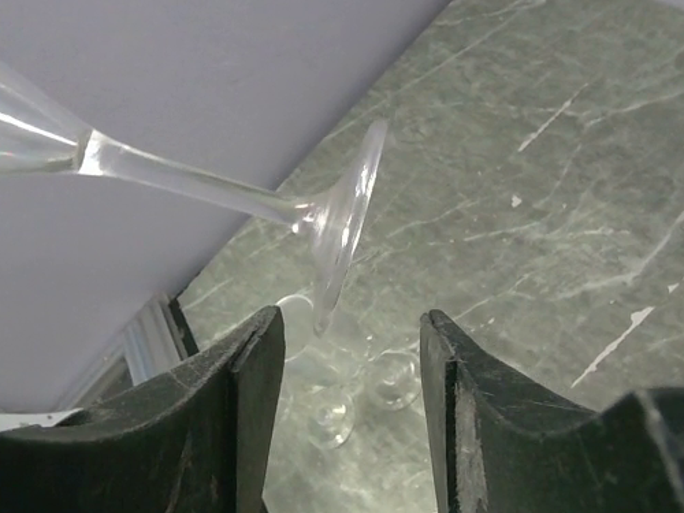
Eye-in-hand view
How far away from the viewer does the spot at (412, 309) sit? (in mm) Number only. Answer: 593
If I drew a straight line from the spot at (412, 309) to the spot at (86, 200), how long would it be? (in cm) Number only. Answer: 46.2
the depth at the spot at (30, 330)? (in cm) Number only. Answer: 81.0
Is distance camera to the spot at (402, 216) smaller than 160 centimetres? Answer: Yes
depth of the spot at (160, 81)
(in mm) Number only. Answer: 689
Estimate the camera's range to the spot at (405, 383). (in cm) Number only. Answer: 56.1
